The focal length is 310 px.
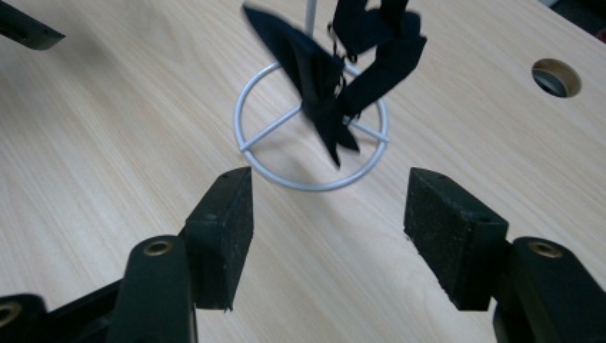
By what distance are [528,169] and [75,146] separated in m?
0.388

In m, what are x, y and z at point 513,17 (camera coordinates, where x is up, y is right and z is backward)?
(0.170, 0.234, -0.341)

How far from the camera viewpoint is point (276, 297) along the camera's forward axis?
0.725 feet

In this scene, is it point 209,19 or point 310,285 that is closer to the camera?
point 310,285

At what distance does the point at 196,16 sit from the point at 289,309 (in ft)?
0.967

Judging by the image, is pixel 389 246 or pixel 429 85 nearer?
pixel 389 246

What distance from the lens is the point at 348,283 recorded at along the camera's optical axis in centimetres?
22.7

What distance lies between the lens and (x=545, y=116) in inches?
11.51

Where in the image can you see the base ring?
[265, 169]

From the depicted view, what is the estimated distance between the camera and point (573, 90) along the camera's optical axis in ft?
1.029

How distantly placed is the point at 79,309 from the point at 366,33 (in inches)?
6.46

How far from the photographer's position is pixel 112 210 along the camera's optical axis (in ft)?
0.783

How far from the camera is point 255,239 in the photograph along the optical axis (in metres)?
0.236

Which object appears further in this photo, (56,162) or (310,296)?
(56,162)

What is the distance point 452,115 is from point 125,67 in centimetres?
31.0

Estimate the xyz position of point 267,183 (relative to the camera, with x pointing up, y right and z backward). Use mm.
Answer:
(-10, -28, -253)

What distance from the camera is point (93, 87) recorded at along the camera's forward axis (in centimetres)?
28.1

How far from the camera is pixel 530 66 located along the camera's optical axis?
0.315 metres
